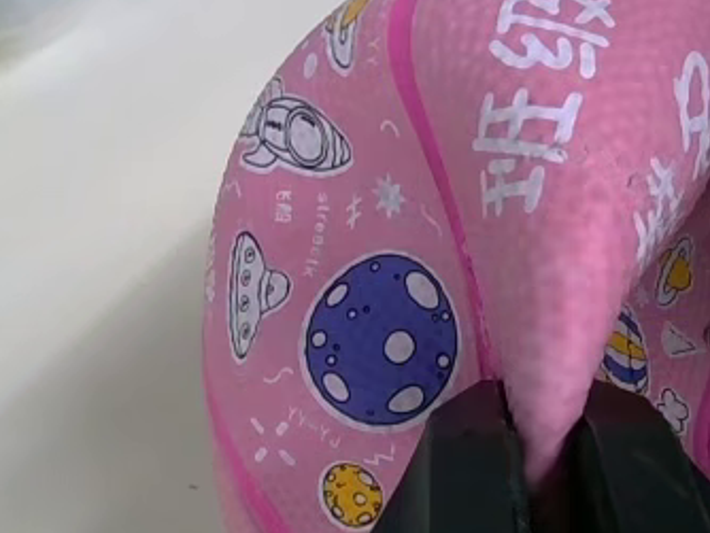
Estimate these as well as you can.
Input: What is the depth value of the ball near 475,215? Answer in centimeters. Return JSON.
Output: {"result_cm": 8.9}
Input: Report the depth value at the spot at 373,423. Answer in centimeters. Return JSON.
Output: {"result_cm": 11.9}
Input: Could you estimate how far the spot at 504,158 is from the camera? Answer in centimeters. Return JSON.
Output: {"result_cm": 8.5}
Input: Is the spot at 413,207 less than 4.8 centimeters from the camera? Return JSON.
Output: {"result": false}
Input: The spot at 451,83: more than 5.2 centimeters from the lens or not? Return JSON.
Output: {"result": true}
